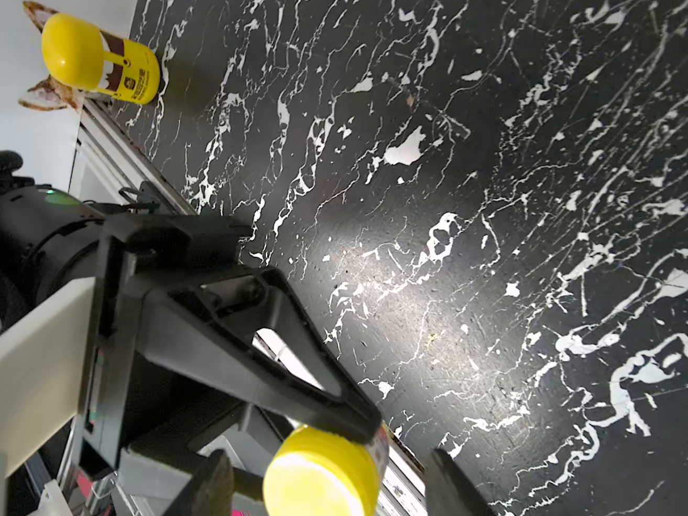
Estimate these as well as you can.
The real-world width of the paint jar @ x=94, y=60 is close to 0.071 m.
